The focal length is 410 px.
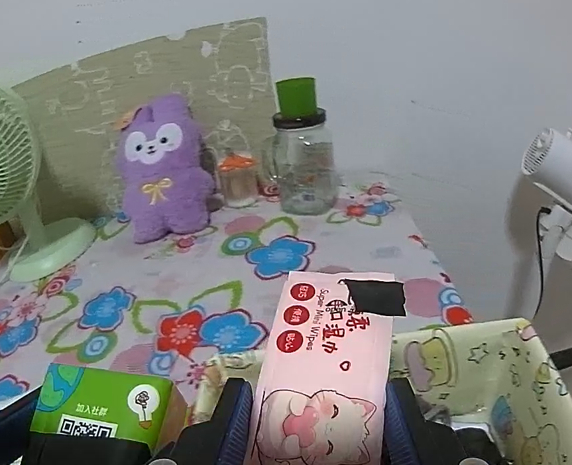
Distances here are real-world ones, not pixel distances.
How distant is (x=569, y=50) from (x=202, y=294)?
0.778 meters

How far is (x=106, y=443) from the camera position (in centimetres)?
10.5

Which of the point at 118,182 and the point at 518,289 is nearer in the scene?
the point at 118,182

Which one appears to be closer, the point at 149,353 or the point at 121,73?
the point at 149,353

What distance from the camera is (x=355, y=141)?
0.693 metres

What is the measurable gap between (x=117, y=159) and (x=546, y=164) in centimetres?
66.6

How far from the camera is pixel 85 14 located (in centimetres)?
55.7

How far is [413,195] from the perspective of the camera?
0.744 m

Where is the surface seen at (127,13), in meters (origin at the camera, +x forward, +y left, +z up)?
(0.567, 0.258, 0.359)

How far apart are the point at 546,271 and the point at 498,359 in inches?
21.28

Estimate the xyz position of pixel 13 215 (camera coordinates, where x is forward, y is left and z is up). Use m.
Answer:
(0.508, 0.397, 0.038)

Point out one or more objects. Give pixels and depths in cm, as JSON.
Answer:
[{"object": "open fabric basket", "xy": [542, 404], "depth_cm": 17.9}, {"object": "green tissue pack", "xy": [99, 417], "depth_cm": 11.2}]

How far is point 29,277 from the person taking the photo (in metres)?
0.559

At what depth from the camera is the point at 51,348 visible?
0.412 m

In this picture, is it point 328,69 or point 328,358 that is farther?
point 328,69

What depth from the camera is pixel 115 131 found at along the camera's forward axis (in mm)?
659

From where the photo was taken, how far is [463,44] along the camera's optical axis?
0.612m

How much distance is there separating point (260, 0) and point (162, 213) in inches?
14.19
